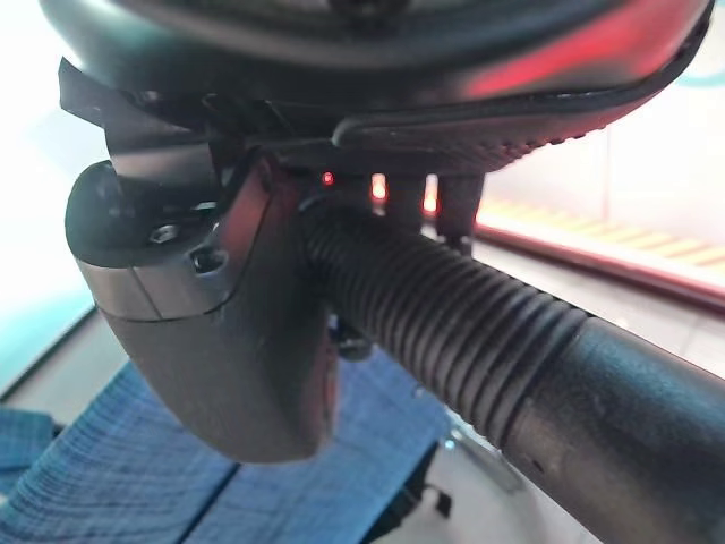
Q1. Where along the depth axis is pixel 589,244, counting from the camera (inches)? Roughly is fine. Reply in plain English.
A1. Pixel 589,244 has a depth from the camera of 29 in.

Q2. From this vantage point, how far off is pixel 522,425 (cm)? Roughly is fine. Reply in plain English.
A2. Measured from the camera, pixel 522,425 is 6 cm away.

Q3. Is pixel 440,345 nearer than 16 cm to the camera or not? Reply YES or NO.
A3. YES

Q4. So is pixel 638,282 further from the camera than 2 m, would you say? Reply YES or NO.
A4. NO

